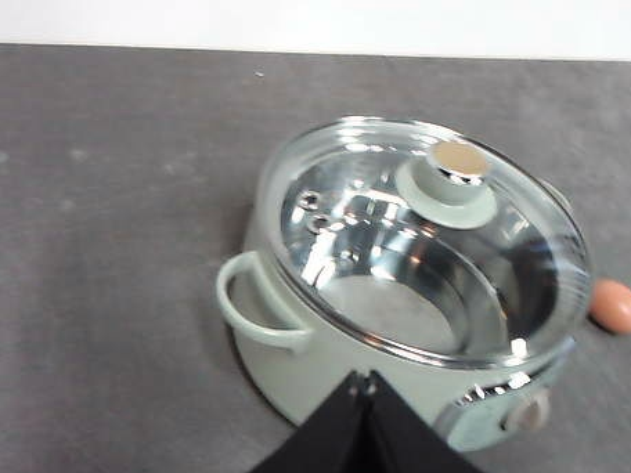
Operator: Camera distance of point [47, 426]?
Robot: 41.7 cm.
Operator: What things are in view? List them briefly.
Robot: pot, glass lid, egg, dark tabletop, gripper
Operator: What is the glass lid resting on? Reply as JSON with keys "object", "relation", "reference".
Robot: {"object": "glass lid", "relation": "on", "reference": "pot"}
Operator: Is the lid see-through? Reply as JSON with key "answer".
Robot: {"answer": "yes"}
